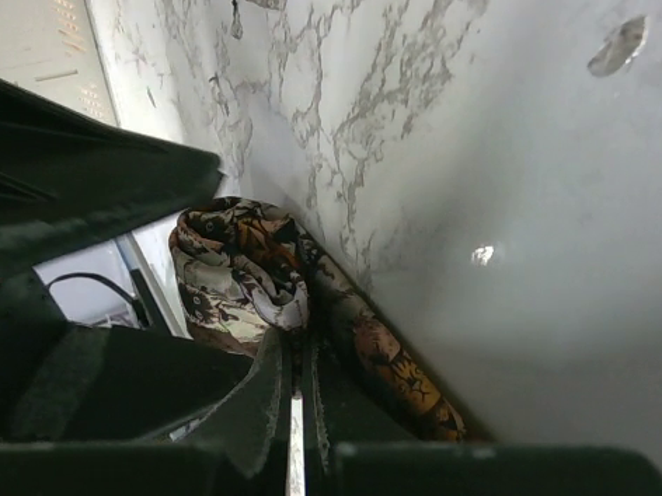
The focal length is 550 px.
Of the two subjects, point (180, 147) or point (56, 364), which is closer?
point (180, 147)

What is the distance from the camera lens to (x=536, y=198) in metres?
0.074

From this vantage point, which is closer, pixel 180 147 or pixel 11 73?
pixel 180 147

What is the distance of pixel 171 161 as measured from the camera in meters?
0.123

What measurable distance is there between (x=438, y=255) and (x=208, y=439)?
0.049 meters

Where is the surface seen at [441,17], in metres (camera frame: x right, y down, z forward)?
(0.015, -0.033, 0.079)

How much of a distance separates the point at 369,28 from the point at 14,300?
14.8 centimetres

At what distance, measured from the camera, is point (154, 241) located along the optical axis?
397 mm

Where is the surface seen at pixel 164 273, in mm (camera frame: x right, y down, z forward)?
(-125, 20, 407)

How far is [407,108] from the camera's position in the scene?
9.2 cm

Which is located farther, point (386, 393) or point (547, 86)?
point (386, 393)

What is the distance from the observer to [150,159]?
12.4 cm

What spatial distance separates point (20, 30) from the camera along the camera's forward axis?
313mm

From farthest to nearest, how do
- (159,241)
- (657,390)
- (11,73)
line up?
(159,241) > (11,73) > (657,390)

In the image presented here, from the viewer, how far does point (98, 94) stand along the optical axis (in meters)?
0.353

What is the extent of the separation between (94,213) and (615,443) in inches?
3.96

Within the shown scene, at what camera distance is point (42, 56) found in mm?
325

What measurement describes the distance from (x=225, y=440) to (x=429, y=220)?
1.95 inches

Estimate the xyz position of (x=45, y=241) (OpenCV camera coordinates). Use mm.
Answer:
(-58, -1, 108)

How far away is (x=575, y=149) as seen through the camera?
0.067 m

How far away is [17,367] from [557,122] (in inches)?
7.18

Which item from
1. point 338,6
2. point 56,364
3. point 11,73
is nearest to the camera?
point 338,6

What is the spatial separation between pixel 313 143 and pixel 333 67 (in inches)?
0.84
